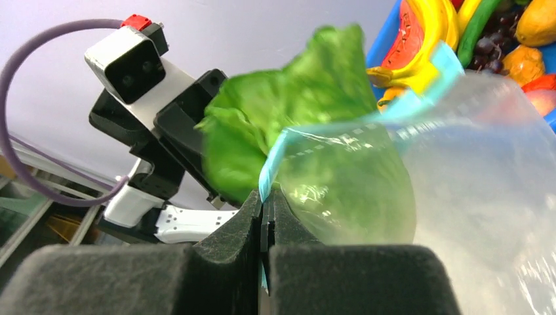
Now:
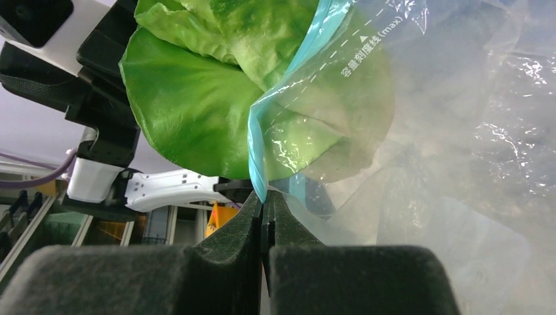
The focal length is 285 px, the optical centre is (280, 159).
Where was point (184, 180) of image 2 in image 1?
[218, 221]
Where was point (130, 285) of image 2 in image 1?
on the gripper
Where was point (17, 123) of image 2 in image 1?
[49, 116]
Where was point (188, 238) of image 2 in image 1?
hidden
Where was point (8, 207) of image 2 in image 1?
out of view
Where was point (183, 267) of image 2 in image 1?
on the gripper
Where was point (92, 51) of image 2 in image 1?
moved
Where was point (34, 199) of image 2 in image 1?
out of view
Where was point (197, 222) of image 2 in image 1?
hidden
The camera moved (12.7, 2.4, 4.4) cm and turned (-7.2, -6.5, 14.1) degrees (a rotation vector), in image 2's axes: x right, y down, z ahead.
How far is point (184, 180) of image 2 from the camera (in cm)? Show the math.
Match in image 1: (218, 221)
Lens distortion: small
Without the rotation = (218, 221) rotated by (7.2, 6.5, -14.1) degrees = (264, 193)
Disparity in x = 264 - 184 = 80 px
Pixels from centre = 264 - 280 = -16 px
Depth = (focal length · move right - pixels from centre · move ahead) / disparity = (285 · 12.7 - (-16) · 4.4) / 80 = (3619.5 - (-70.4)) / 80 = 3689.9 / 80 = 46.1 cm
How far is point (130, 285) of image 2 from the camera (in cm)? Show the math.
Match in image 1: it moves with the camera, so can't triangulate
Depth by eye ≈ 3.1 cm
